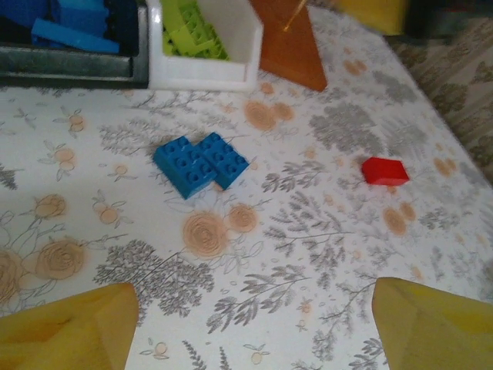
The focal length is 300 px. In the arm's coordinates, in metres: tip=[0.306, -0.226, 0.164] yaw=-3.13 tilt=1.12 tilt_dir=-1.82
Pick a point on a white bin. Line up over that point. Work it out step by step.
White bin: at (235, 21)
Going straight down, the gripper lands at: (155, 347)
Gap right in the image ≈ 0.020 m
Gap up in the image ≈ 0.314 m
Image right, in the arm's axes = (cos(yaw), sin(yaw)) = (cos(-3.13), sin(-3.13)) = (-1.000, -0.012)
Image up, in the arm's axes = (-sin(yaw), cos(yaw)) = (0.012, -1.000)
Move = gap right × image right + gap up × image up = 0.020 × (-1.000, -0.012) + 0.314 × (0.012, -1.000) = (-0.016, -0.314) m
Target = tip + move = (0.306, -0.226) + (-0.016, -0.314) = (0.290, -0.540) m
Length of the move = √((-0.016)² + (-0.314)²) = 0.314 m
Lined up already (within 0.02 m)? 0.314 ≥ 0.02, so no
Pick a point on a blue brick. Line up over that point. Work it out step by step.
Blue brick: at (180, 159)
Going straight down, the gripper lands at: (155, 347)
Gap right in the image ≈ -0.008 m, ignoring height (the point only appears right of the landing spot because of the viewpoint)
Gap up in the image ≈ 0.138 m
Image right, in the arm's axes = (cos(yaw), sin(yaw)) = (cos(-3.13), sin(-3.13)) = (-1.000, -0.012)
Image up, in the arm's axes = (-sin(yaw), cos(yaw)) = (0.012, -1.000)
Move = gap right × image right + gap up × image up = -0.008 × (-1.000, -0.012) + 0.138 × (0.012, -1.000) = (0.010, -0.138) m
Target = tip + move = (0.306, -0.226) + (0.010, -0.138) = (0.316, -0.364) m
Length of the move = √(0.010² + (-0.138)²) = 0.138 m
Lined up already (within 0.02 m)? 0.138 ≥ 0.02, so no
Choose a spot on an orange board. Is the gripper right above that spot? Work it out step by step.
Orange board: at (290, 57)
Going straight down, the gripper lands at: (155, 347)
Gap right in the image ≈ 0.121 m
Gap up in the image ≈ 0.371 m
Image right, in the arm's axes = (cos(yaw), sin(yaw)) = (cos(-3.13), sin(-3.13)) = (-1.000, -0.012)
Image up, in the arm's axes = (-sin(yaw), cos(yaw)) = (0.012, -1.000)
Move = gap right × image right + gap up × image up = 0.121 × (-1.000, -0.012) + 0.371 × (0.012, -1.000) = (-0.117, -0.372) m
Target = tip + move = (0.306, -0.226) + (-0.117, -0.372) = (0.189, -0.598) m
Length of the move = √((-0.117)² + (-0.372)²) = 0.390 m
Lined up (within 0.02 m)? 0.390 ≥ 0.02, so no
